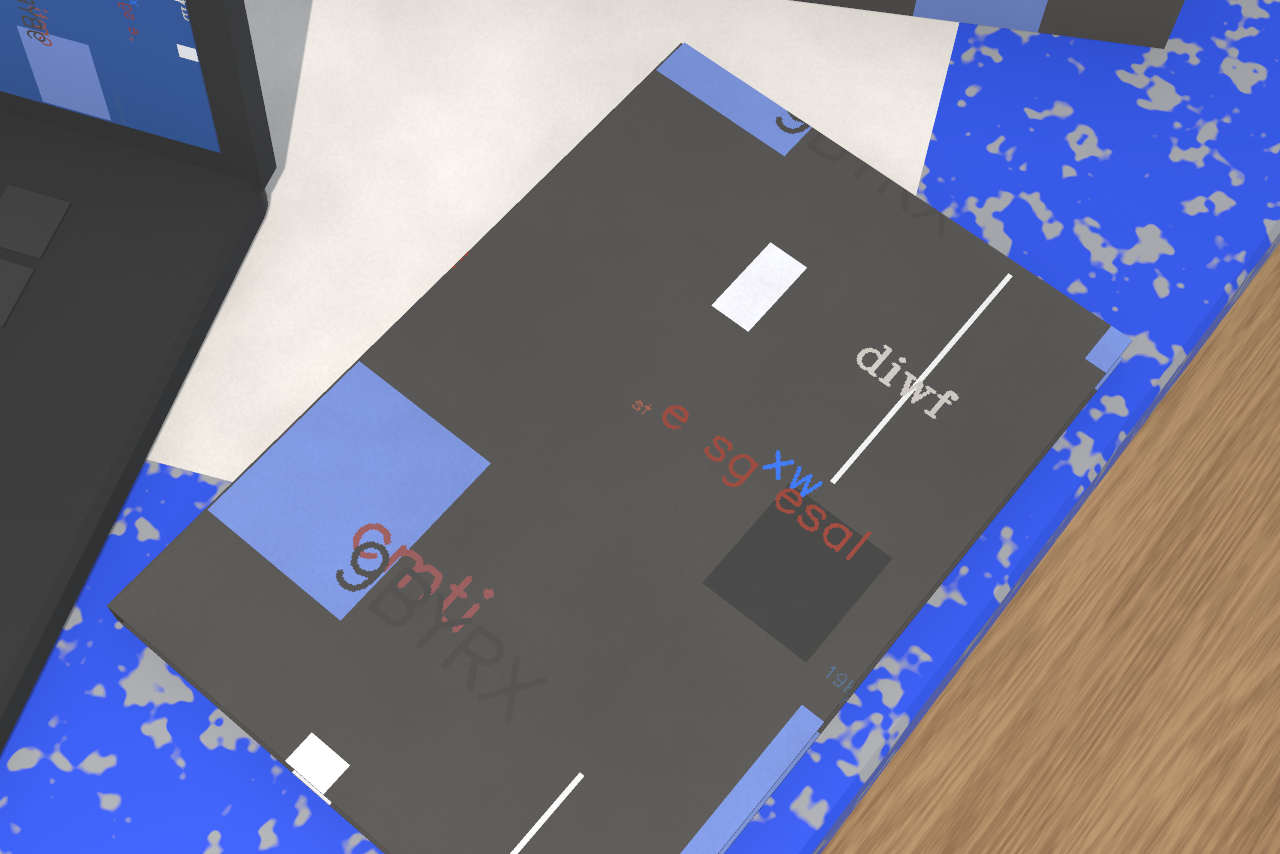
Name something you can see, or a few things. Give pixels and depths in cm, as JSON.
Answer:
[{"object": "book", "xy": [625, 491], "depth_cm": 39.5}]

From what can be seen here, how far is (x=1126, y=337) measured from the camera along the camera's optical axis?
0.41 metres

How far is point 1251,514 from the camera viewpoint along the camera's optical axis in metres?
1.17

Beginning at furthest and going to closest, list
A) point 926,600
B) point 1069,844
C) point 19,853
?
point 1069,844 > point 926,600 > point 19,853

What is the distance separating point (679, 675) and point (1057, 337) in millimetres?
119

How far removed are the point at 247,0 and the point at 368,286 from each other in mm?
93

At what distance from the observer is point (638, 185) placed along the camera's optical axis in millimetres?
430

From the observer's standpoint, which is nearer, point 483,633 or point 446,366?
point 483,633

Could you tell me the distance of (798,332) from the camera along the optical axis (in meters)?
0.41

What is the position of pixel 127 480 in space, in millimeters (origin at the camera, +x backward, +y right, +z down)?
(-399, -113, 12)

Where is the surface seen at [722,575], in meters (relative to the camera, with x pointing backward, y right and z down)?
(-0.386, 0.018, 0.032)

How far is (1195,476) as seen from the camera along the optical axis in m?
1.18

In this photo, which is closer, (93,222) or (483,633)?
(483,633)

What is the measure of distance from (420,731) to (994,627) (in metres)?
0.81

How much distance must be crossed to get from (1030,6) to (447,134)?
0.491ft

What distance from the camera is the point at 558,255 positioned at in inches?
16.58

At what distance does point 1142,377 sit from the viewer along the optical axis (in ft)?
1.38

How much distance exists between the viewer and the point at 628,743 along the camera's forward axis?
37.0 centimetres
